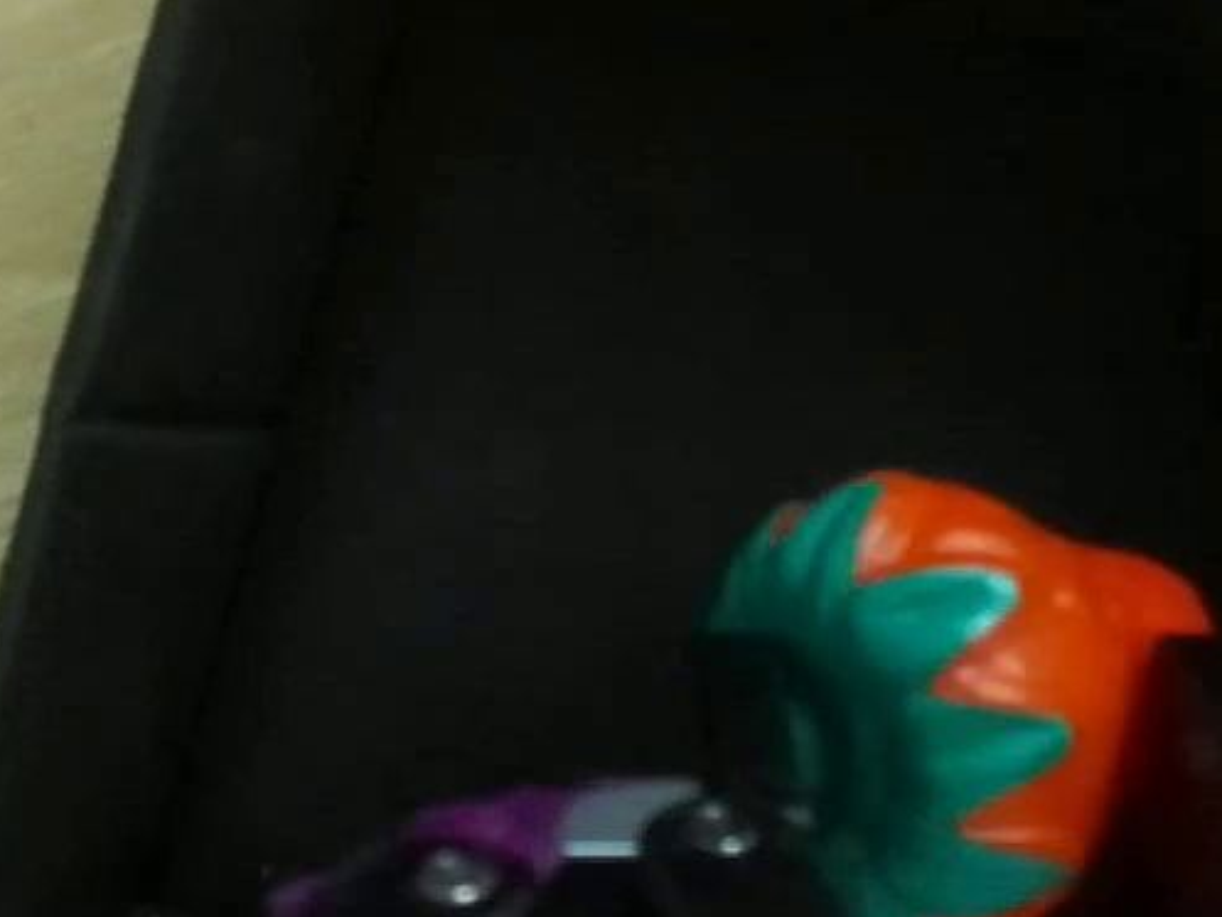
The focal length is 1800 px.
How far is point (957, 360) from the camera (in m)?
0.231
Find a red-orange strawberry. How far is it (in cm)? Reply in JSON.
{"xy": [999, 628], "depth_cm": 15.1}
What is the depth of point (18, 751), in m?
0.196
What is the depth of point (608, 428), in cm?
23.8
